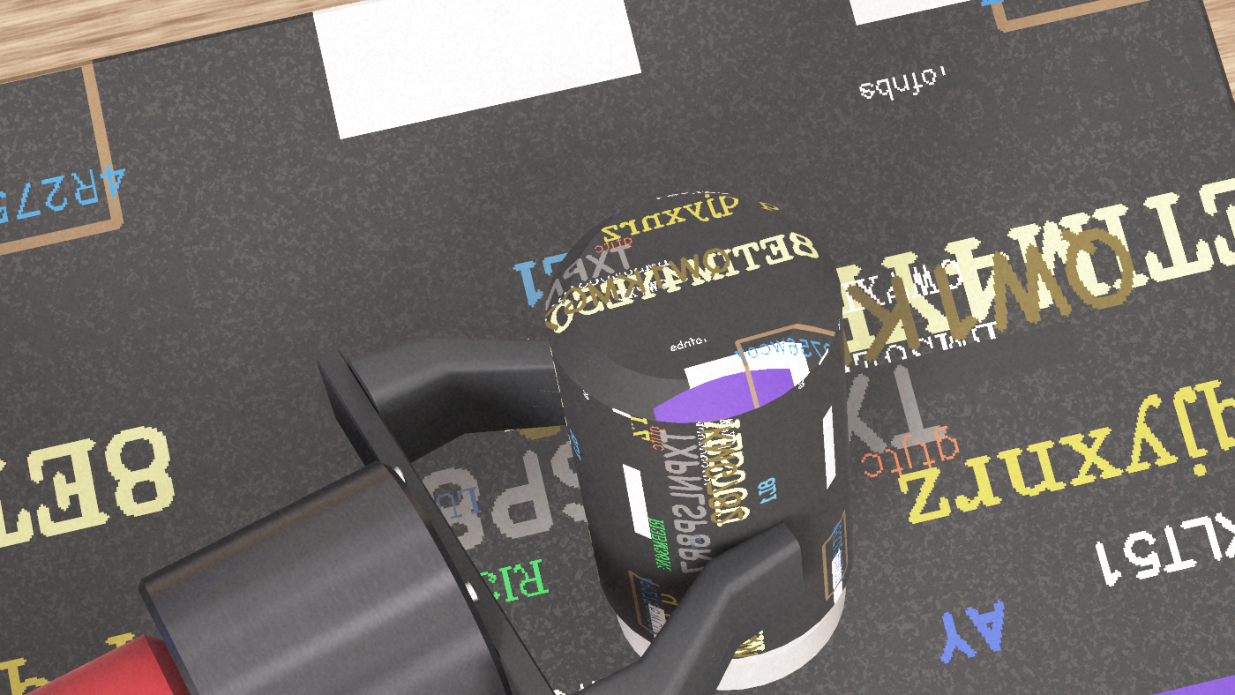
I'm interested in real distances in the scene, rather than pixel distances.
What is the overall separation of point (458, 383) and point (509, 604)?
0.108 meters

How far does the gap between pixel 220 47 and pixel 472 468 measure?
0.456 feet

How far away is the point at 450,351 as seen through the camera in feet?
1.693

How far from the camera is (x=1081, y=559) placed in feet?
2.005

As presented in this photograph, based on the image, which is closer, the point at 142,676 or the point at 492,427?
the point at 142,676

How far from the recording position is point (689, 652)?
46.2 cm

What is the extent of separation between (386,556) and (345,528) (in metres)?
0.011

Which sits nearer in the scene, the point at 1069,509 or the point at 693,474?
the point at 693,474

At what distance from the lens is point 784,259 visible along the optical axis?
18.24 inches

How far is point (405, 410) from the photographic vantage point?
1.691 ft

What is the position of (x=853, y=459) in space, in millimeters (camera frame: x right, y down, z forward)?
(63, 30, 617)

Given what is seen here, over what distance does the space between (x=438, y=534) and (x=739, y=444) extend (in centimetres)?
7.3

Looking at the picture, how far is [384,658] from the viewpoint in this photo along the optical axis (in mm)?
458

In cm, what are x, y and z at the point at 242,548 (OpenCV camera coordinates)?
(-7.7, 4.1, 47.0)

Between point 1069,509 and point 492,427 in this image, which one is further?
point 1069,509

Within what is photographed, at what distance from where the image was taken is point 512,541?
61.1 cm

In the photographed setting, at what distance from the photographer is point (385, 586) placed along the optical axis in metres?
0.460
